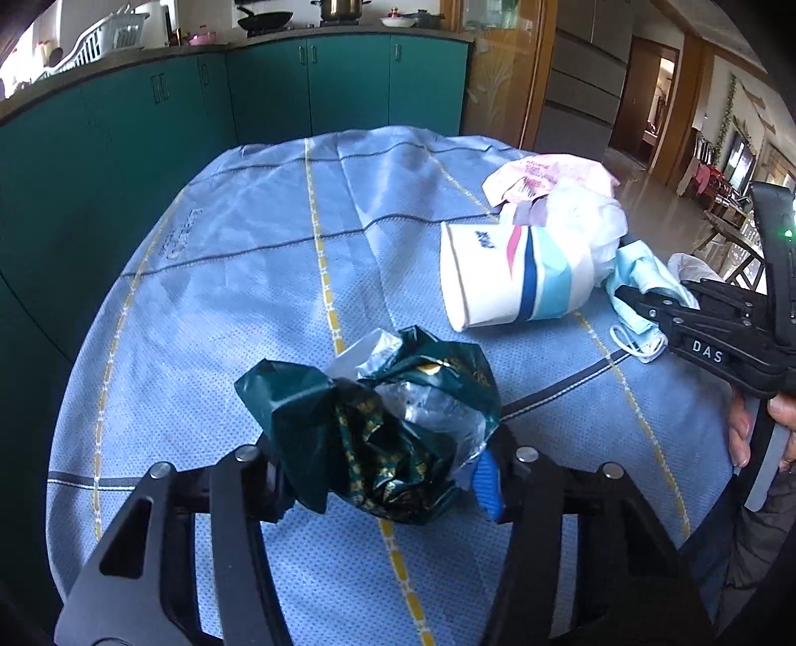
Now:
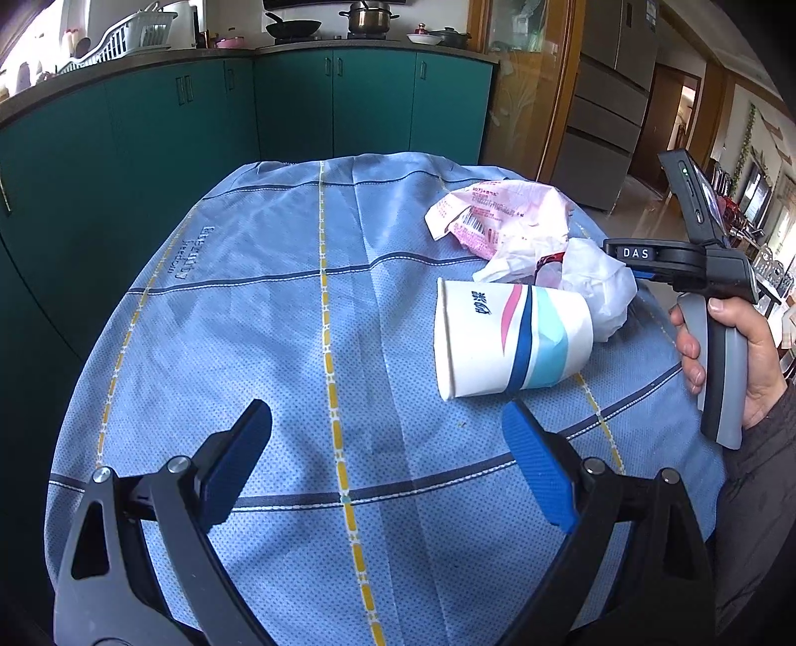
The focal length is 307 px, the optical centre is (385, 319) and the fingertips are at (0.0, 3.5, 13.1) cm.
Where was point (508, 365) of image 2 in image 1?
[517, 292]
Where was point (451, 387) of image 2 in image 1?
[465, 315]
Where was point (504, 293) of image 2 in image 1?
[506, 231]
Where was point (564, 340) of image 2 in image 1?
[568, 269]
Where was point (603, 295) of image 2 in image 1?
[595, 230]
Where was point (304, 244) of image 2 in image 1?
[296, 214]
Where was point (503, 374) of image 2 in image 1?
[513, 301]
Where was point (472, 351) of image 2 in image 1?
[481, 279]
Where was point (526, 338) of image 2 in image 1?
[531, 267]
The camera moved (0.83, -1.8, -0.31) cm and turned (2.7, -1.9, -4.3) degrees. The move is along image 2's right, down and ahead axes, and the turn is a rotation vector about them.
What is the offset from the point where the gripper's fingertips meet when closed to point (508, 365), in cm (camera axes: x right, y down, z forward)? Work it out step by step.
Match in image 1: (517, 292)
Lens distortion: too large to triangulate
Depth ≈ 14.0 cm
Right of the camera ≈ 6.0 cm
Down from the camera ≈ 2.3 cm
From the fingertips = (right, down, depth) − fingertips = (6.0, 2.3, 14.0) − (0.0, 3.5, 13.1) = (6.0, -1.2, 0.9) cm
Would closing now pinch that exact spot? no
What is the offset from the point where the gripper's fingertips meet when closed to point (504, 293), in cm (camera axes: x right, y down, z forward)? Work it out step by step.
Match in image 1: (506, 231)
Lens distortion: too large to triangulate
Depth ≈ 15.8 cm
Right of the camera ≈ 6.5 cm
Down from the camera ≈ -1.4 cm
From the fingertips = (right, down, depth) − fingertips = (6.5, -1.4, 15.8) − (0.0, 3.5, 13.1) = (6.5, -4.9, 2.7) cm
Would closing now pinch that exact spot? no
